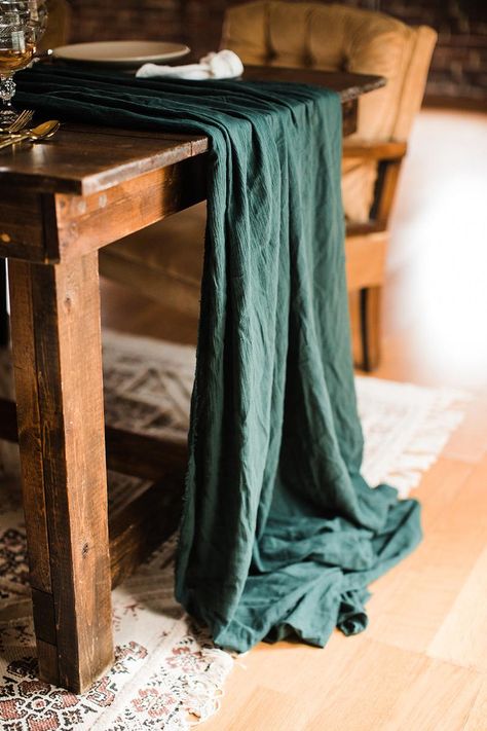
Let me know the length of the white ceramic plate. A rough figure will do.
~0.3 m
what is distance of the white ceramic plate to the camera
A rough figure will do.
~2.9 m
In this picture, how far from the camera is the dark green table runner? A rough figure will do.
~2.5 m
